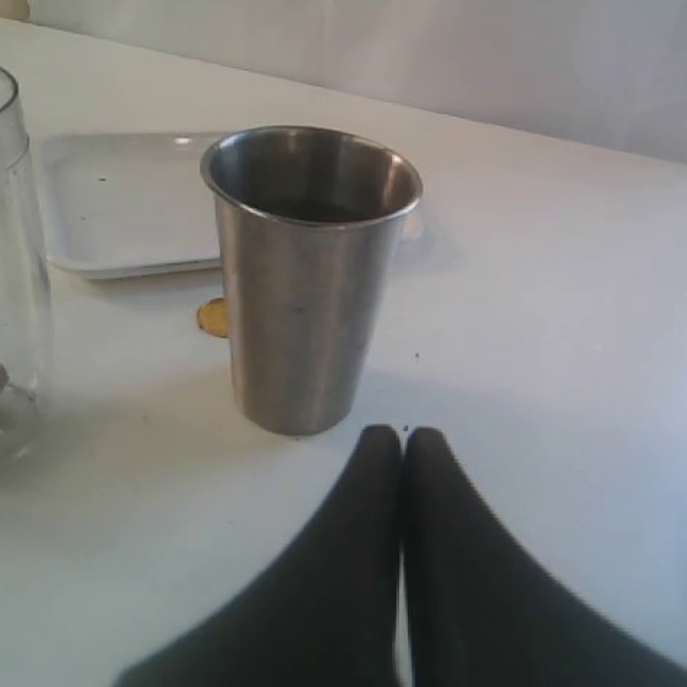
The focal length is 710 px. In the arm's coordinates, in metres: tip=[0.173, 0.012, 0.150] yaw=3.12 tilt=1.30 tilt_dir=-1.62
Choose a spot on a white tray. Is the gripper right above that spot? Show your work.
White tray: at (109, 210)
Going straight down, the gripper lands: below the picture
Error right in the picture ≈ -0.178 m
Error up in the picture ≈ 0.354 m
Picture right, in the arm's axes = (cos(yaw), sin(yaw)) = (cos(3.12), sin(3.12)) = (-1.000, 0.022)
Picture up, in the arm's axes = (-sin(yaw), cos(yaw)) = (-0.022, -1.000)
Move = error right × picture right + error up × picture up = -0.178 × (-1.000, 0.022) + 0.354 × (-0.022, -1.000) = (0.170, -0.358) m
Target = tip + move = (0.173, 0.012) + (0.170, -0.358) = (0.343, -0.346) m
Length of the move = √(0.170² + (-0.358)²) = 0.396 m
Lined up (within 0.02 m)? 0.396 ≥ 0.02, so no
